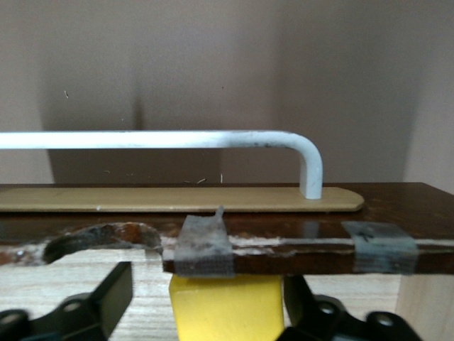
**how much to move the arm left or right and up or down so it lines up with the handle
A: 0.8 cm to the left, 7.9 cm up
B: 0.8 cm to the left, 7.9 cm down**
A

